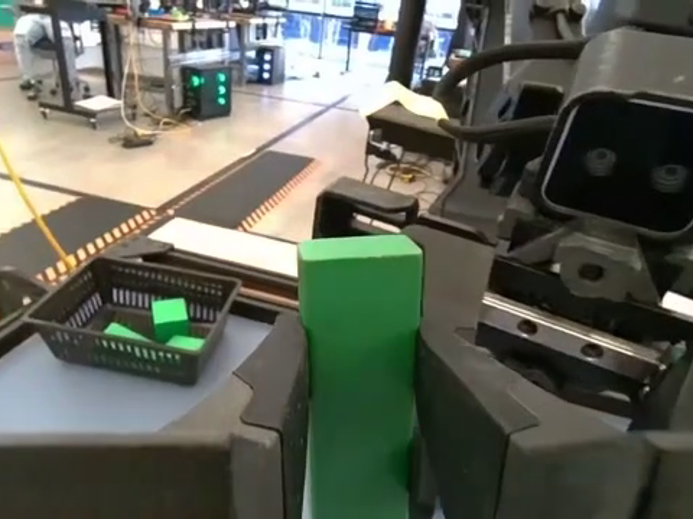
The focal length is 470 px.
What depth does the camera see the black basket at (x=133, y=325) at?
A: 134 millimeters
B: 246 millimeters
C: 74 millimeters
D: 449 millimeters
D
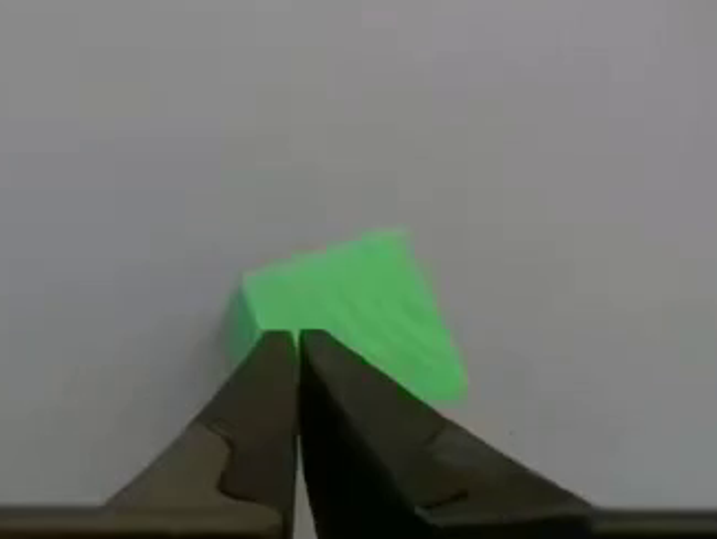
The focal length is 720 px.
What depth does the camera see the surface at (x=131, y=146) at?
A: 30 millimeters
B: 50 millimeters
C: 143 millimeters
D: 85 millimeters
C
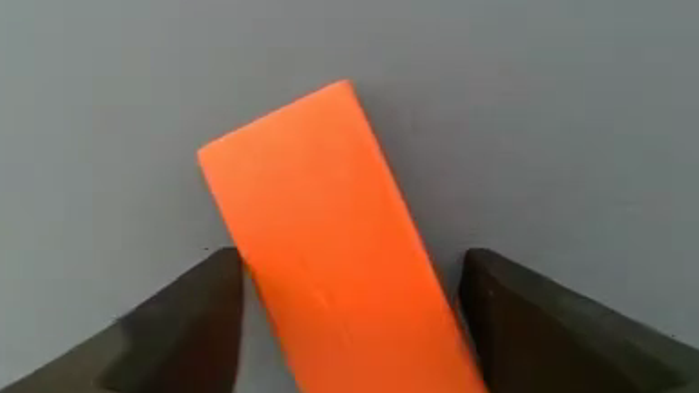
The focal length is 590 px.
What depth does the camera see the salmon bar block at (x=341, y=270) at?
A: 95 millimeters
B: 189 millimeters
A
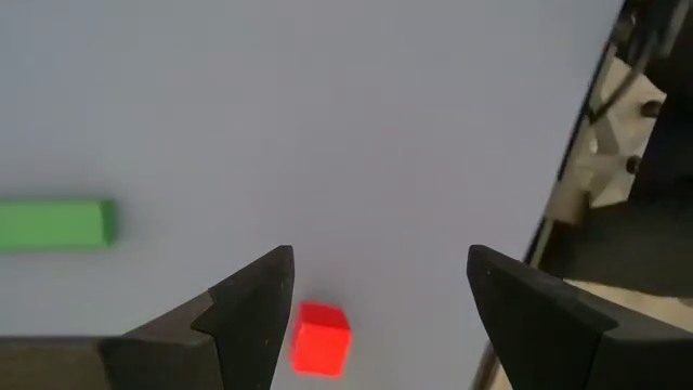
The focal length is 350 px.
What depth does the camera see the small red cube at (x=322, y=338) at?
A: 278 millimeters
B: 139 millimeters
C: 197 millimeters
C
